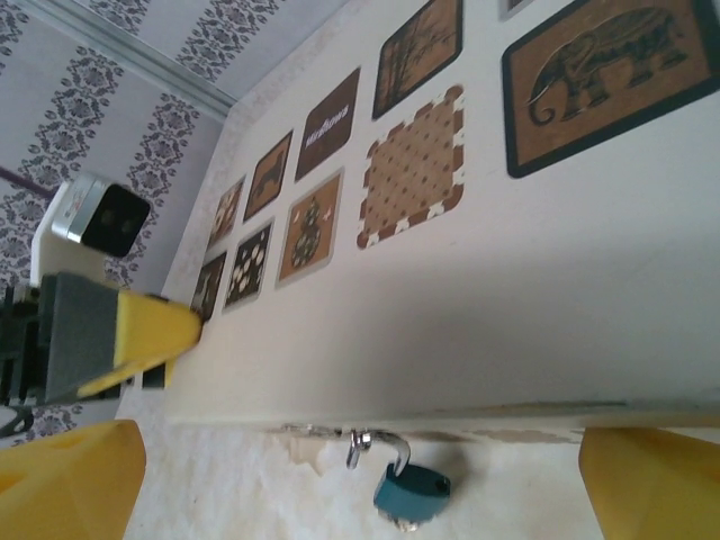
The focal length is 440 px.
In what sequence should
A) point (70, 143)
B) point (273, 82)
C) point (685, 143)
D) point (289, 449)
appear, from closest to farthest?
point (685, 143)
point (289, 449)
point (273, 82)
point (70, 143)

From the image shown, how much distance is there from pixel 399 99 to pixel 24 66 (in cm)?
77.2

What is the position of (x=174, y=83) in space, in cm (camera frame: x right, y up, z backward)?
(-32.4, 33.4, -76.7)

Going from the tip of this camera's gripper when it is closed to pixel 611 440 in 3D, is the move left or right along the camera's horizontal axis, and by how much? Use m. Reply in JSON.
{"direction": "right", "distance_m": 0.047}

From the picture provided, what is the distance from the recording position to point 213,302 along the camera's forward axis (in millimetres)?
219

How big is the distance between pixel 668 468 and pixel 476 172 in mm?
68

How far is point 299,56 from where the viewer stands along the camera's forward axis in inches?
21.34

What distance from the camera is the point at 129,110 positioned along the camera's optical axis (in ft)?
2.43

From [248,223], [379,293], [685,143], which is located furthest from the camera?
[248,223]

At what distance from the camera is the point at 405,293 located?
0.11 meters

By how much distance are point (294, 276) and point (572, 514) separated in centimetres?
12.0

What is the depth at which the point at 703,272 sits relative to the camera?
62mm

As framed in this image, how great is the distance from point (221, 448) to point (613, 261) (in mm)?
342

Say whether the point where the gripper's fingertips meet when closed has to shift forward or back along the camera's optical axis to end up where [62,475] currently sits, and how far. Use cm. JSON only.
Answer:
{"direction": "back", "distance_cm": 2.4}

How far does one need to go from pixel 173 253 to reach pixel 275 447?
58.0 cm

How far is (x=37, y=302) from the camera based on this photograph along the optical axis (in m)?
0.22

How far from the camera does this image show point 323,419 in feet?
0.39

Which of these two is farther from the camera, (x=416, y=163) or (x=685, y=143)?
(x=416, y=163)

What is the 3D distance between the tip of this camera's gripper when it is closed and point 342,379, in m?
0.02

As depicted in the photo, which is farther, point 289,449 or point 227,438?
point 227,438

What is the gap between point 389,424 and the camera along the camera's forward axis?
10.3cm

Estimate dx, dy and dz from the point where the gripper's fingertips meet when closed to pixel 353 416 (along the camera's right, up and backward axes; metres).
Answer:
(-0.002, 0.001, -0.014)

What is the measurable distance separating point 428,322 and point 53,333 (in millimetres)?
187

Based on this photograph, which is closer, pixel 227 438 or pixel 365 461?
pixel 365 461

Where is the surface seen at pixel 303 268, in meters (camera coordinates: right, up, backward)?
(-0.020, 0.002, -0.154)

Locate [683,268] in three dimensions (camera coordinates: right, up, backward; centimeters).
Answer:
(4.7, 0.1, -6.4)

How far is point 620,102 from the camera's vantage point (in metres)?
0.08
